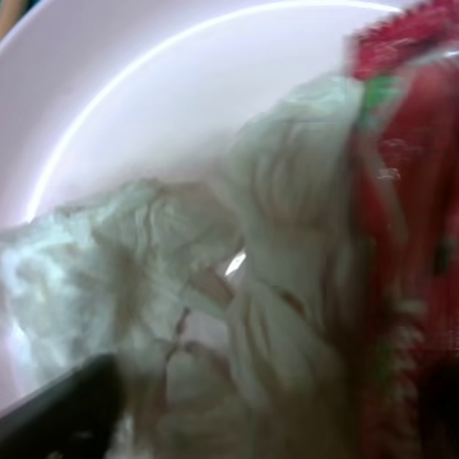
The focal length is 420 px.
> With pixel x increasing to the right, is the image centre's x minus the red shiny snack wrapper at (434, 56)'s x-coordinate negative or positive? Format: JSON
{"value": "negative"}
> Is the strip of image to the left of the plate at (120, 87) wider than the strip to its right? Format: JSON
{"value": "no"}
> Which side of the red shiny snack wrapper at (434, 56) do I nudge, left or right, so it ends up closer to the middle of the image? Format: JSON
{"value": "right"}
